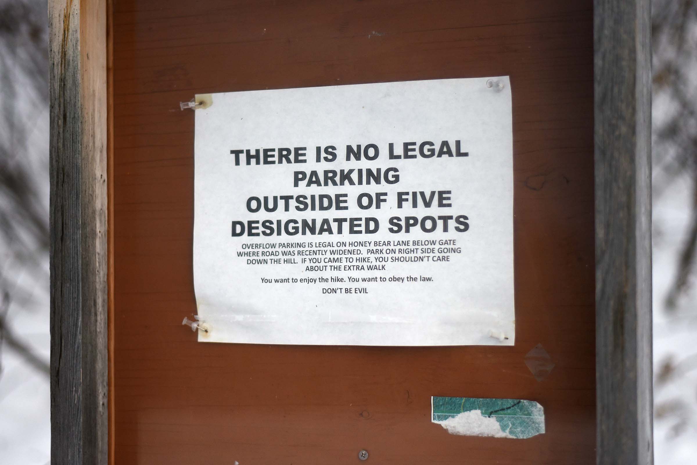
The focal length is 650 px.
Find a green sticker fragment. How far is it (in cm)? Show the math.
Pixel: (488, 416)
Edge pixels: (431, 412), (544, 422)
Size in the image = √((544 − 431)² + (422 − 412)²) = 113 px
Actual size ≈ 9.7 cm
Depth = focal length × actual size / size in the image = 650 × 9.7 / 113 = 55.8 cm
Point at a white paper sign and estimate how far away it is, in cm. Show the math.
Pixel: (355, 213)
Edge pixels: (194, 227), (511, 205)
Size in the image = √((511 − 194)² + (227 − 205)²) = 318 px
Actual size ≈ 28.1 cm
Depth = focal length × actual size / size in the image = 650 × 28.1 / 318 = 57.4 cm
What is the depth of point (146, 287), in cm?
60.5
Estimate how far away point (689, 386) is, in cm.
77.5
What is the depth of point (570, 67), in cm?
55.4
